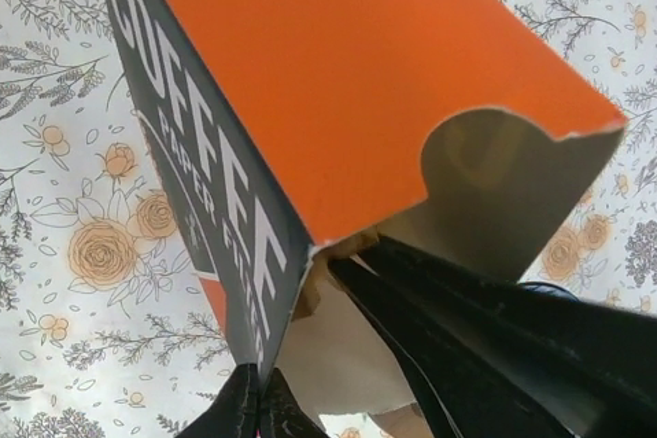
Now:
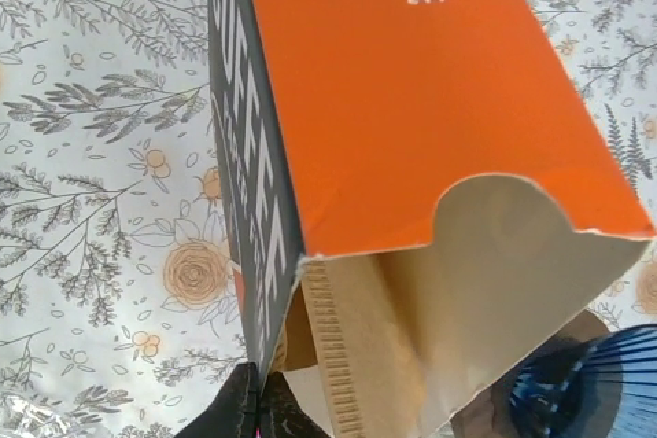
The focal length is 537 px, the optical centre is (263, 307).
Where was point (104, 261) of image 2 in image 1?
[4, 243]
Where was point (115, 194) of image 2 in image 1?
[11, 173]
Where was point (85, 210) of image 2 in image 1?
out of view
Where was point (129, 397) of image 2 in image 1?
[39, 383]
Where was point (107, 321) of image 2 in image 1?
[10, 306]
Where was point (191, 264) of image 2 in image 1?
[97, 244]
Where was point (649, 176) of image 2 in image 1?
hidden
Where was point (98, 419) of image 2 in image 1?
[6, 408]
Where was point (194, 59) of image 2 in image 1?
[88, 31]
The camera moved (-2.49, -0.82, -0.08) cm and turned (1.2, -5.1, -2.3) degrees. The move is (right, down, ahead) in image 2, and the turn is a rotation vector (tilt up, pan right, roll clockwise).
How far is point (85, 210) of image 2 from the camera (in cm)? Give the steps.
In image 1: out of view, so can't triangulate
Depth by eye: about 30.8 cm
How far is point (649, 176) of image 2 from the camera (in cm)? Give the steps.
In image 1: hidden, so can't triangulate
Depth by eye: about 40.6 cm
